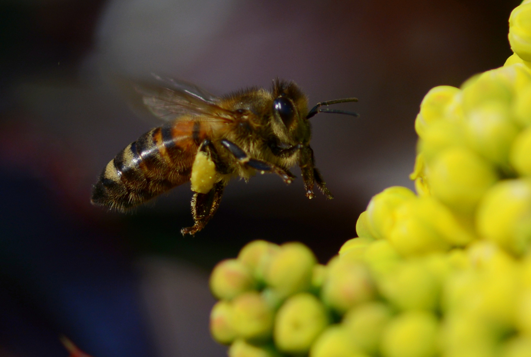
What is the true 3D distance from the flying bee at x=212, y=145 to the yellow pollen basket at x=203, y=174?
0.2cm
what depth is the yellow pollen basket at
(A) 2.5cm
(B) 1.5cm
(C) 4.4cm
(C) 4.4cm
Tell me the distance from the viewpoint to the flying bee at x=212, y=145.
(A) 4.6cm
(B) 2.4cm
(A) 4.6cm
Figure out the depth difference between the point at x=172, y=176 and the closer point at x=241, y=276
2.0cm
